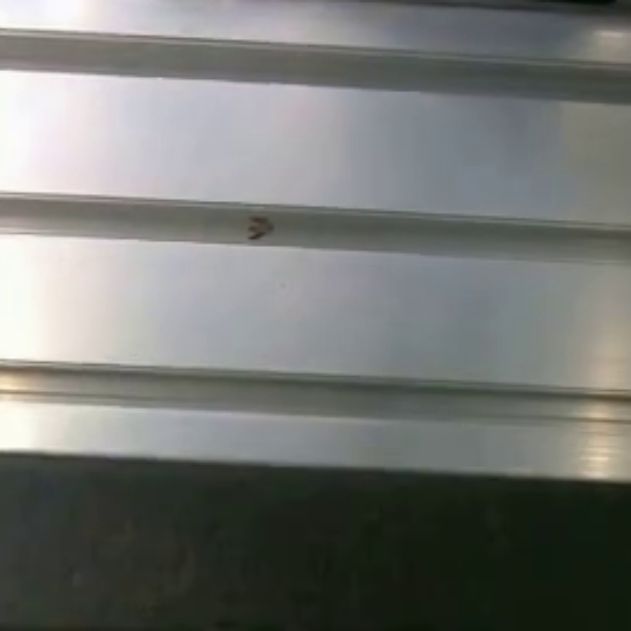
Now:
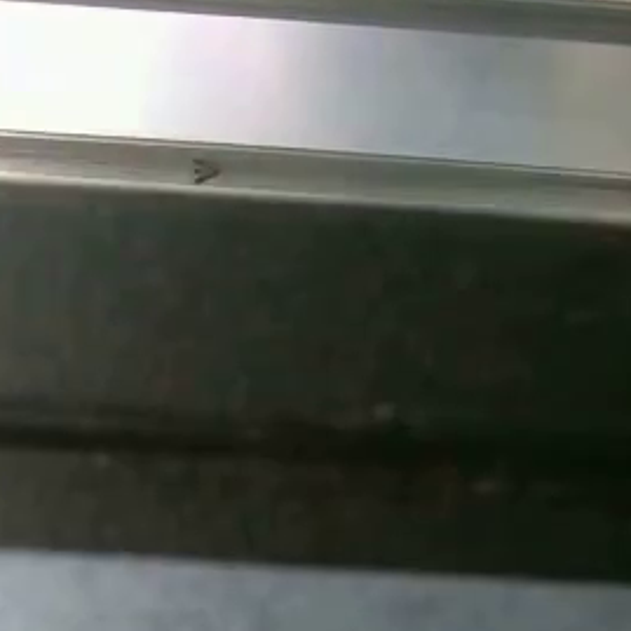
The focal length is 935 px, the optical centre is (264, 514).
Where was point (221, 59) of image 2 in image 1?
[276, 124]
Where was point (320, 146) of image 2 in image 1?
[370, 205]
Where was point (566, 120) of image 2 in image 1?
[601, 177]
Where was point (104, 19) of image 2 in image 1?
[165, 88]
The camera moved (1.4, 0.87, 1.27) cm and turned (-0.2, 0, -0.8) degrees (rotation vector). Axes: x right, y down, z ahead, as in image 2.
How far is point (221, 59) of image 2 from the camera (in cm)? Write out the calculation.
Same point in image 1: (276, 124)
Lens distortion: small
Corrected for the turn = (276, 124) rotated by (0.2, 0, 0.8) degrees = (281, 120)
Parallax in y = 120 - 59 = 61 px
Pixels from centre = 120 - 514 = -394 px
Depth = (focal length * move down - pixels from centre * move ahead) / parallax = (935 * 0.87 - (-394) * 1.27) / 61 = (813.45 - (-500.38)) / 61 = 1313.83 / 61 = 21.5 cm
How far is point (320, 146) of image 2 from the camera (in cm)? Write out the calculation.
Same point in image 1: (370, 205)
Lens distortion: small
Corrected for the turn = (370, 205) rotated by (0.2, 0, 0.8) degrees = (374, 203)
Parallax in y = 203 - 146 = 57 px
Pixels from centre = 203 - 514 = -311 px
Depth = (focal length * move down - pixels from centre * move ahead) / parallax = (935 * 0.87 - (-311) * 1.27) / 57 = (813.45 - (-394.97)) / 57 = 1208.42 / 57 = 21.2 cm
